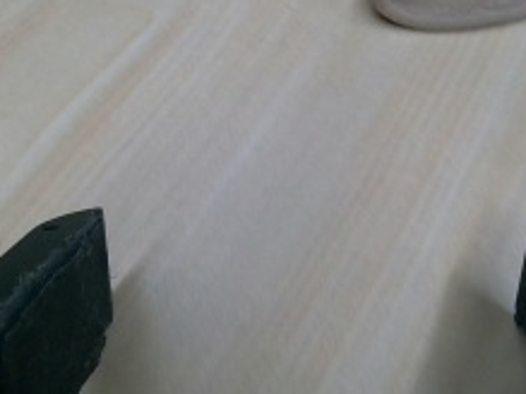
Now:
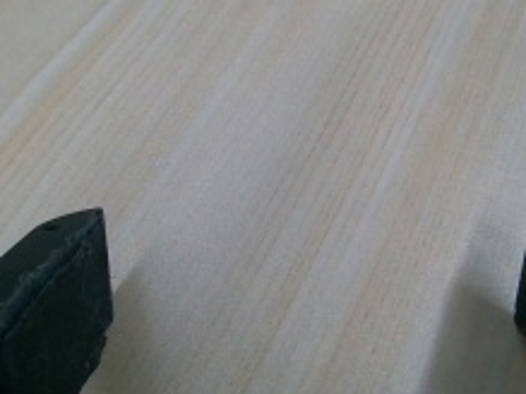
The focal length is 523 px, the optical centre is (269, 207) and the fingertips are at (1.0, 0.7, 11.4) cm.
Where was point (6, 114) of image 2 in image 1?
[31, 147]
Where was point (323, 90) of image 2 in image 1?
[363, 138]
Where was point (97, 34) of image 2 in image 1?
[130, 66]
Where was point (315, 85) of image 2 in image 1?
[356, 132]
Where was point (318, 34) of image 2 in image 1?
[361, 78]
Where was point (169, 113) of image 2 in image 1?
[201, 156]
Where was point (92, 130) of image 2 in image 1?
[120, 171]
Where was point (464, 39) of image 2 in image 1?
[517, 91]
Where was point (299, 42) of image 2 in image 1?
[340, 85]
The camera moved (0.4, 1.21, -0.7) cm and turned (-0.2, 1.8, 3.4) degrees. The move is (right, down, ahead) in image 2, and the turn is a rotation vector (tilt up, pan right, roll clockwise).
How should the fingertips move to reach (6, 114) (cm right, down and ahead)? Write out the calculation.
Same point in image 1: (31, 147)
Lens distortion: small
With the camera's turn undone = (31, 147) rotated by (0.2, -1.8, -3.4) degrees = (8, 159)
Shift in y = 159 - 114 = 45 px
Pixels from centre = 159 - 207 = -48 px
Depth = (focal length * move down - pixels from centre * move ahead) / shift = (523 * 1.21 - (-48) * (-0.7)) / 45 = (632.83 - 33.6) / 45 = 599.23 / 45 = 13.3 cm
Right of the camera = (x - centre x) * depth / focal length = (6 - 269) * 13.3 / 523 = -6.7 cm
Down from the camera = (y - centre y) * depth / focal length = (114 - 207) * 13.3 / 523 = -2.4 cm
Offset = (right, down, depth) - fingertips = (-6.7, -2.4, 13.3) - (1.0, 0.7, 11.4) = (-7.7, -3.1, 1.9) cm
Would closing now pinch that exact spot? no
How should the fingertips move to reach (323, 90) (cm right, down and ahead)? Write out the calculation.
Same point in image 1: (363, 138)
Lens distortion: small
With the camera's turn undone = (363, 138) rotated by (0.2, -1.8, -3.4) degrees = (342, 132)
Shift in y = 132 - 90 = 42 px
Pixels from centre = 132 - 207 = -75 px
Depth = (focal length * move down - pixels from centre * move ahead) / shift = (523 * 1.21 - (-75) * (-0.7)) / 42 = (632.83 - 52.5) / 42 = 580.33 / 42 = 13.8 cm
Right of the camera = (x - centre x) * depth / focal length = (323 - 269) * 13.8 / 523 = 1.4 cm
Down from the camera = (y - centre y) * depth / focal length = (90 - 207) * 13.8 / 523 = -3.1 cm
Offset = (right, down, depth) - fingertips = (1.4, -3.1, 13.8) - (1.0, 0.7, 11.4) = (0.4, -3.8, 2.4) cm
Would closing now pinch that exact spot? no
